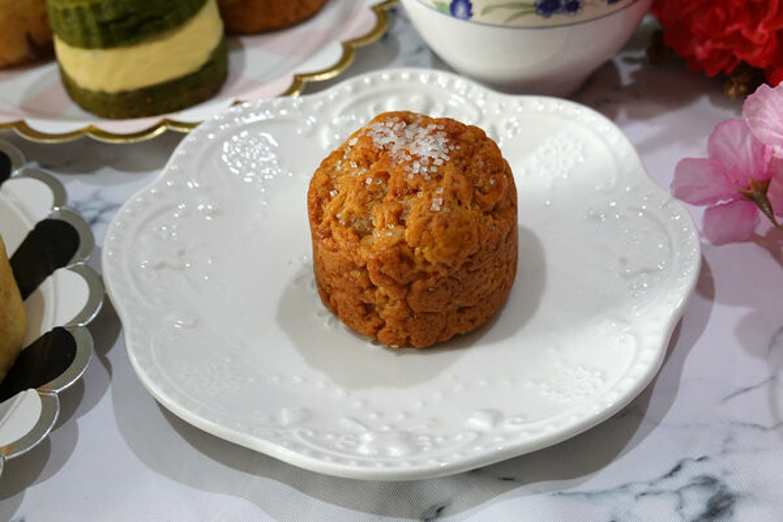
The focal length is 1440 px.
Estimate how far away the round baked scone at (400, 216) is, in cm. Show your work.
Edge pixels: (412, 111), (413, 349)
Physical span ~ 8.1 cm
Span in the image = sqrt((413 - 412)**2 + (349 - 111)**2) = 238 px
Distance = focal length * physical span / span in the image = 1440 * 8.1 / 238 = 49.0 cm
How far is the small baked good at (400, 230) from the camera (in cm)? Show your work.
Edge pixels: (412, 112), (412, 348)
Physical span ~ 8.0 cm
Span in the image = 348 - 112 = 236 px
Distance = focal length * physical span / span in the image = 1440 * 8.0 / 236 = 48.8 cm
